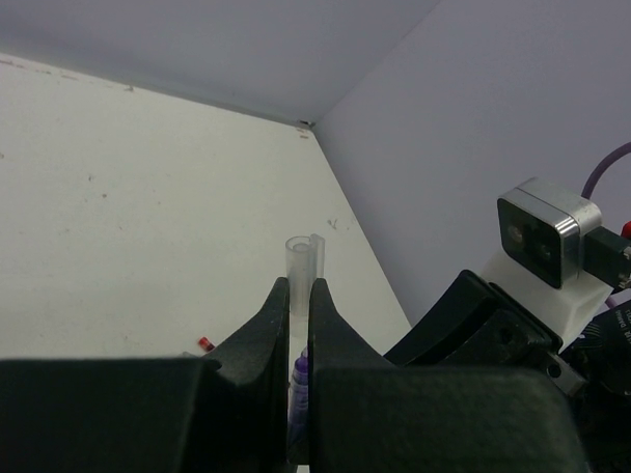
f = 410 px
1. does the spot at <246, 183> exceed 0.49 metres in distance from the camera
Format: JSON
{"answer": true}
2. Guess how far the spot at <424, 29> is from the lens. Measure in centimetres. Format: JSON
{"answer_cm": 84.6}
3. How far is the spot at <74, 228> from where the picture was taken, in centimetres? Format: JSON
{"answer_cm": 45.5}
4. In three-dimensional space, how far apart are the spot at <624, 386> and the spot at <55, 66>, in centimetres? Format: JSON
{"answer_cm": 69.8}
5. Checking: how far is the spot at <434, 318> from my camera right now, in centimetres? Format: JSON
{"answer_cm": 21.1}
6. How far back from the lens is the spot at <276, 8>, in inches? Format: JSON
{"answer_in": 26.4}
